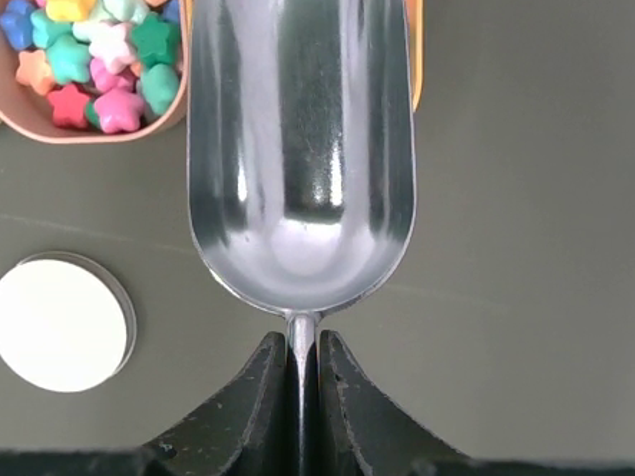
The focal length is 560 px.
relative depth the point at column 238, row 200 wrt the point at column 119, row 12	-0.144 metres
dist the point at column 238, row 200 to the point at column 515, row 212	0.221 metres
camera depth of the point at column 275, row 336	0.135 metres
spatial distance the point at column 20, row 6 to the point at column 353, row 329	0.235 metres
